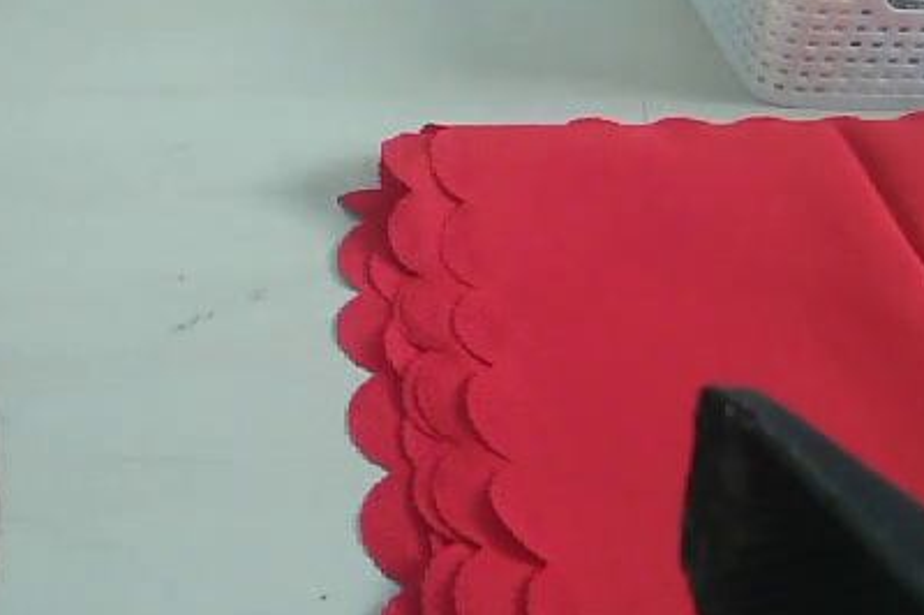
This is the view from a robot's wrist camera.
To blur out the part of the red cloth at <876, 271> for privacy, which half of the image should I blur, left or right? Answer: right
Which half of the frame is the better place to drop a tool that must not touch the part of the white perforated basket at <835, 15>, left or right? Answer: left
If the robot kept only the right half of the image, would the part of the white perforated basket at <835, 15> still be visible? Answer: yes
